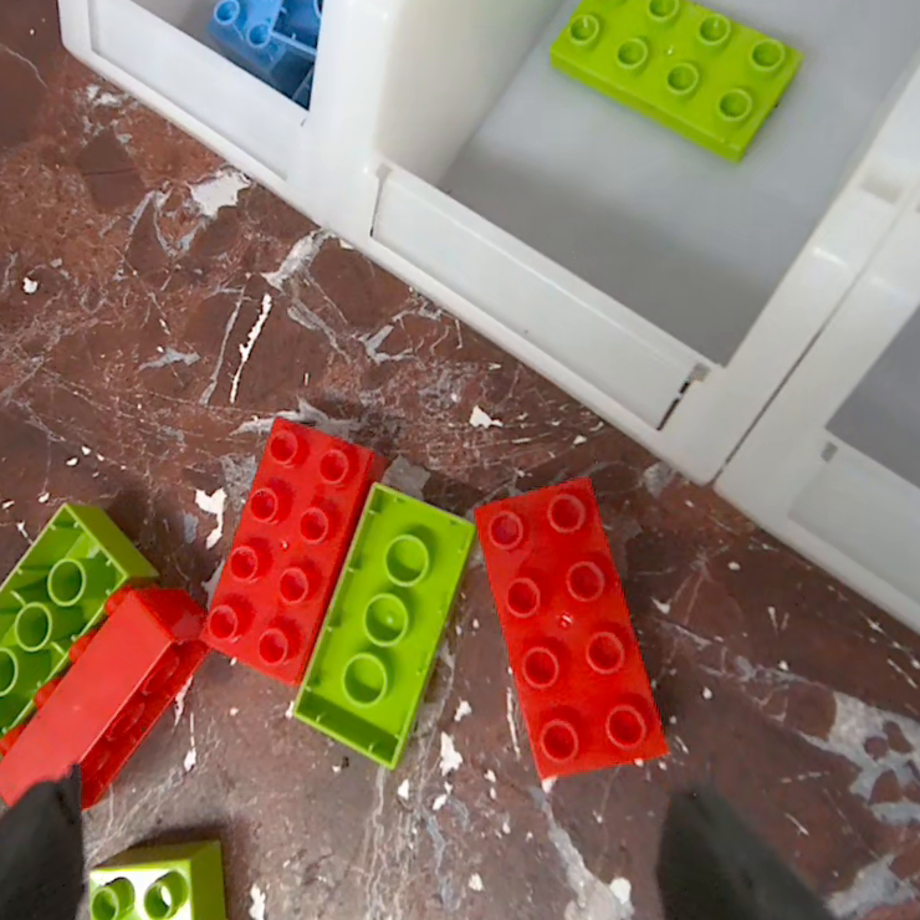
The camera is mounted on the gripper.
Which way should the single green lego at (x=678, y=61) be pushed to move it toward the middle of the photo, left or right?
left
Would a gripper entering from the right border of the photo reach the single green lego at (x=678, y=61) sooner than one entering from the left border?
yes
